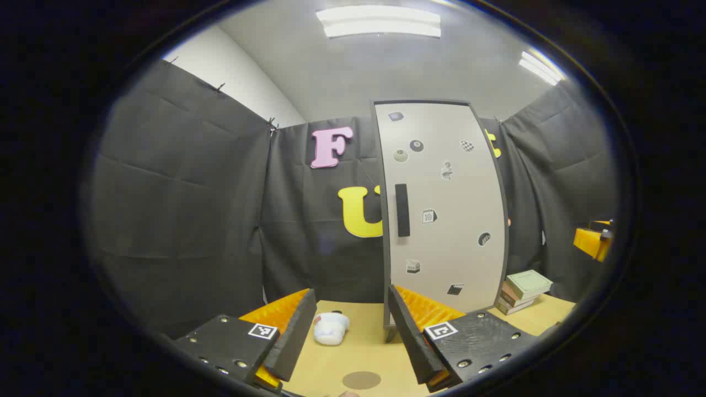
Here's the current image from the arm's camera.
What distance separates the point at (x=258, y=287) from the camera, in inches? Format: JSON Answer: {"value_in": 34.9}
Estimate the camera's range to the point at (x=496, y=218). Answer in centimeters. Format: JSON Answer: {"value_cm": 40.2}
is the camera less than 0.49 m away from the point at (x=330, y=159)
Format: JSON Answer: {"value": false}
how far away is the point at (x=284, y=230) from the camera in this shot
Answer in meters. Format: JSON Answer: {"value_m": 1.041}
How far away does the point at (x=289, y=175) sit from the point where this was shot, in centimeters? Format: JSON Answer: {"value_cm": 117.8}
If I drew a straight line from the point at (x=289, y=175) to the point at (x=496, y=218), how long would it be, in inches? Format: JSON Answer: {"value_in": 47.4}
